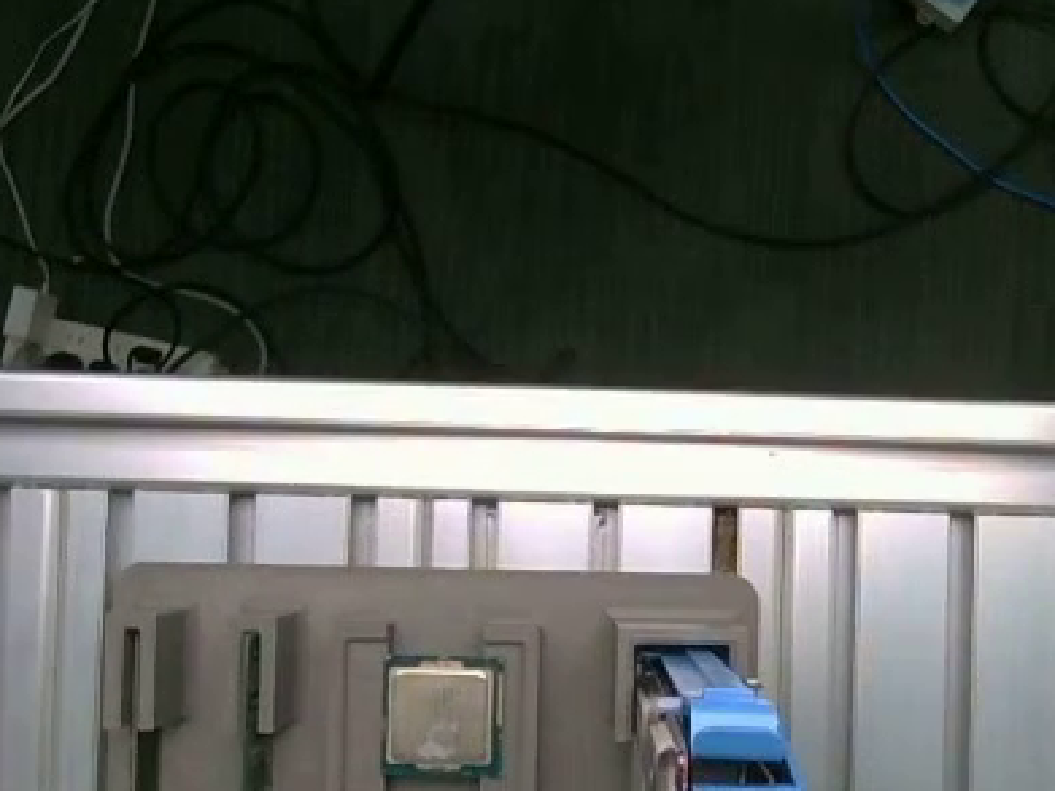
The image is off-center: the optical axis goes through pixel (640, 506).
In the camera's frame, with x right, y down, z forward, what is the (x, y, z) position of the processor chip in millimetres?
(-61, 61, 332)
